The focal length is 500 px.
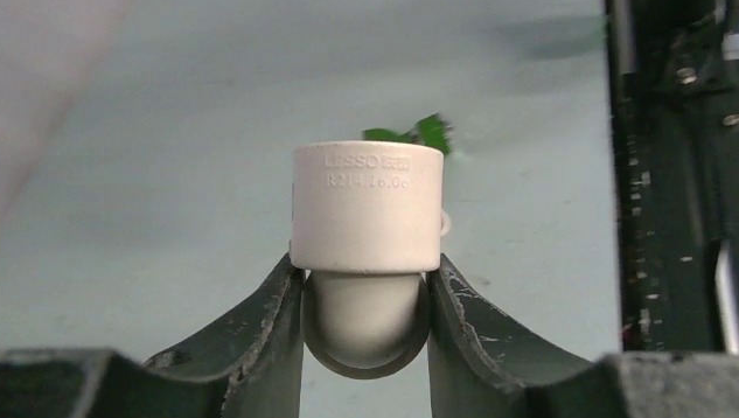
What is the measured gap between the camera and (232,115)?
1.989 ft

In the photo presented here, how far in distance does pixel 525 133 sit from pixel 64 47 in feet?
2.224

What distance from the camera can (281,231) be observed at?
489 millimetres

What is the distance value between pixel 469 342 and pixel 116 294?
1.698 ft

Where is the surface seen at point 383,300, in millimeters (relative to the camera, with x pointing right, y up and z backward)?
(3, -21, -114)

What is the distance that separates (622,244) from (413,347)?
0.319 m

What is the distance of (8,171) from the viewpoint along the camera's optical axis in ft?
2.187

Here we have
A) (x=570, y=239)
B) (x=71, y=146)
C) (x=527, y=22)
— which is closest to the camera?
(x=570, y=239)

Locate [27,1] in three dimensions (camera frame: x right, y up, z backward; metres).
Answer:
(-0.470, 0.285, -0.688)

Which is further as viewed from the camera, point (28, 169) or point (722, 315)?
point (28, 169)

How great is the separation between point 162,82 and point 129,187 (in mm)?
175

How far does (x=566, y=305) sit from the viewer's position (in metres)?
0.371

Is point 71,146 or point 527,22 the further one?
point 71,146

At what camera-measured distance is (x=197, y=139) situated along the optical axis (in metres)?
0.602

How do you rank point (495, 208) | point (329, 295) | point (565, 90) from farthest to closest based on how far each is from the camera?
1. point (565, 90)
2. point (495, 208)
3. point (329, 295)

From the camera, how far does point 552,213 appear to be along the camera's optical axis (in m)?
0.411

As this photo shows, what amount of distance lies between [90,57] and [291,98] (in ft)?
1.337

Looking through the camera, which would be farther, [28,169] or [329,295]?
[28,169]

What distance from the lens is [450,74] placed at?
1.723ft

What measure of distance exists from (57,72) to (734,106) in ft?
2.720

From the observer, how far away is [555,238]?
15.74 inches

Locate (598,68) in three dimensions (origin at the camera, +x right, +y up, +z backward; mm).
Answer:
(218, 134, -471)

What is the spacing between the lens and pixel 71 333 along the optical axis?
0.509 metres
